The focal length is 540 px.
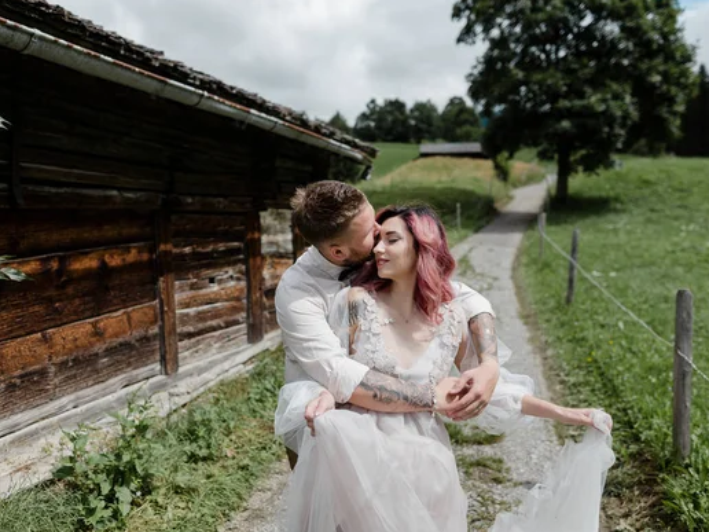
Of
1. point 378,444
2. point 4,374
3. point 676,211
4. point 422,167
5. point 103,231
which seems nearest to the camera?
point 378,444

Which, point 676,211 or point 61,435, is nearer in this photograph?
point 61,435

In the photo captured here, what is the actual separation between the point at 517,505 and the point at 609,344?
3295 millimetres

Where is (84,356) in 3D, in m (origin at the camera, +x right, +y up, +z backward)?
(-2.14, -0.72, -4.22)

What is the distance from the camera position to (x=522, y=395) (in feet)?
7.25

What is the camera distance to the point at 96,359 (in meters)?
4.35

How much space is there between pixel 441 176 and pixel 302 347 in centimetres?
3620

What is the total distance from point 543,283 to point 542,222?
3.48 metres

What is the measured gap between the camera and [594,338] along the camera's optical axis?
6.55 metres

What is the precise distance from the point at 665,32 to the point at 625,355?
869 inches

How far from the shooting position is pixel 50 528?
2.88 m

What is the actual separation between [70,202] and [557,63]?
23.5 m

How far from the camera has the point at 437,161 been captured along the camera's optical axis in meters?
43.6

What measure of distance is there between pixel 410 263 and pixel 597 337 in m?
5.36

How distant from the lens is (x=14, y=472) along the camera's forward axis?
11.0 feet

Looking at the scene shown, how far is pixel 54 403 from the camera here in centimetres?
395

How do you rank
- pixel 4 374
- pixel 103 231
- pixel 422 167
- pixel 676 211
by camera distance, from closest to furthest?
pixel 4 374, pixel 103 231, pixel 676 211, pixel 422 167

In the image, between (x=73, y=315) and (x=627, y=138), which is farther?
(x=627, y=138)

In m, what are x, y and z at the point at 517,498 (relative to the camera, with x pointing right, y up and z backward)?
(1.10, -1.57, -3.66)

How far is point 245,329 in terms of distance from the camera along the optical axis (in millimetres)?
6475

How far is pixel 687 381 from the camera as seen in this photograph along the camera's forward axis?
348cm

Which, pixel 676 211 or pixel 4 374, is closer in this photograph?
pixel 4 374

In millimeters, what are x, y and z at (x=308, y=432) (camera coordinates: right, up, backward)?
(-172, -621, -2003)
